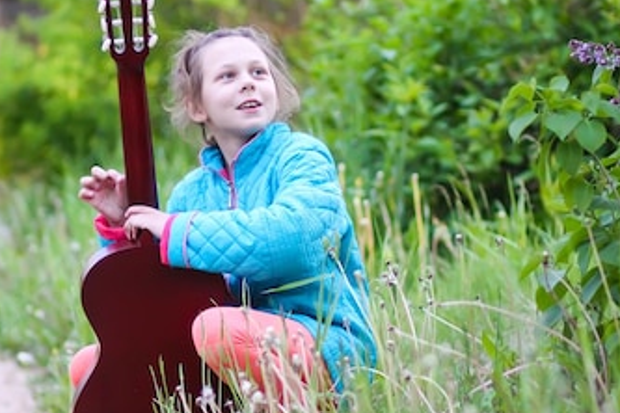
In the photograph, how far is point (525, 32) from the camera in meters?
6.11

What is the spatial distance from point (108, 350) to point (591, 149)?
1.28 metres

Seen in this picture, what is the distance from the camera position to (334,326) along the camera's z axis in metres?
3.74

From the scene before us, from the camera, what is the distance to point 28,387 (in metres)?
5.60

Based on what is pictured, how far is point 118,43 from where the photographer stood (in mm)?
3699

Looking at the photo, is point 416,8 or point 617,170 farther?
point 416,8

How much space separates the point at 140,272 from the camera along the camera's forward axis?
363 cm

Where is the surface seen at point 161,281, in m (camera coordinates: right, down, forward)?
(-0.34, 0.17, 3.64)

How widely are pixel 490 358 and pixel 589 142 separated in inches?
27.3

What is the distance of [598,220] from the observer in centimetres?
331

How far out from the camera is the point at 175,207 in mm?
3930

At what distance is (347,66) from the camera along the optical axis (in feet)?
20.7

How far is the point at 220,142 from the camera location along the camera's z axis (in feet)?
12.8

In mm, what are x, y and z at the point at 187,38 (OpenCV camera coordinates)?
(-315, -432, 4137)

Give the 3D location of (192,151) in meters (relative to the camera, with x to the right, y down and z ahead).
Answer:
(-0.56, -0.26, 7.69)

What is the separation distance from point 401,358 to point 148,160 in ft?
2.41

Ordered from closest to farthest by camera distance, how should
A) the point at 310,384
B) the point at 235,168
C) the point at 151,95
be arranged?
the point at 310,384, the point at 235,168, the point at 151,95

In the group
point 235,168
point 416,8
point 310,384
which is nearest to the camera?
point 310,384

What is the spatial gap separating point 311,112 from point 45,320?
1.34m

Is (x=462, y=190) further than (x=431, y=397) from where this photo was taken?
Yes

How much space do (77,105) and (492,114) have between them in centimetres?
358

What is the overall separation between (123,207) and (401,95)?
224 cm

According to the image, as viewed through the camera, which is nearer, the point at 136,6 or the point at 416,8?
the point at 136,6
